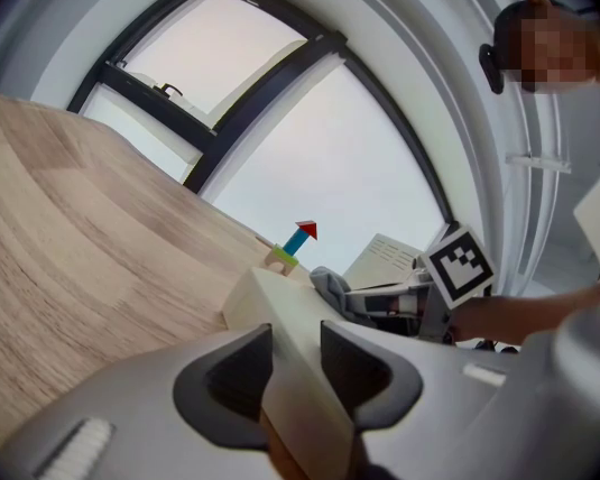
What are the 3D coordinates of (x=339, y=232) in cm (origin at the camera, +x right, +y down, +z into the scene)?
(22.8, -4.3, 96.8)

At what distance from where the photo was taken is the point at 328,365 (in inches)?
3.56

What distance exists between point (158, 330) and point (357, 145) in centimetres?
104.8

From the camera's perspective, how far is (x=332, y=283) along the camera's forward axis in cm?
21.6

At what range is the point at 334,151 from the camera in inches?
32.60

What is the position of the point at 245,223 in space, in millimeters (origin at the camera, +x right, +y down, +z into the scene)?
(-274, -82, 815)

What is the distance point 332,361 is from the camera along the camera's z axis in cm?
8.5

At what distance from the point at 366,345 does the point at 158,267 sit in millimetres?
178

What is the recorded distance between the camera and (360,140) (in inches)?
33.25

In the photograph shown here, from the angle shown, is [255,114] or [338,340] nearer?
[338,340]

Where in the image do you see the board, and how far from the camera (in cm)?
[267,301], 12.2 cm

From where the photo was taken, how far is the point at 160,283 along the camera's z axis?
118 millimetres

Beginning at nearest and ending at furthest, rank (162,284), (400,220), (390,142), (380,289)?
(162,284) → (380,289) → (390,142) → (400,220)

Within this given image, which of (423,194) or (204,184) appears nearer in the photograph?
(204,184)

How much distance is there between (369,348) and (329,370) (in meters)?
0.043

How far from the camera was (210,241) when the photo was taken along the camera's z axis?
0.254 meters

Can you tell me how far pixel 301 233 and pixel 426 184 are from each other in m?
1.246

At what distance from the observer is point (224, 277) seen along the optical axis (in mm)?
201

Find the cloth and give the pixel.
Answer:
(332,288)
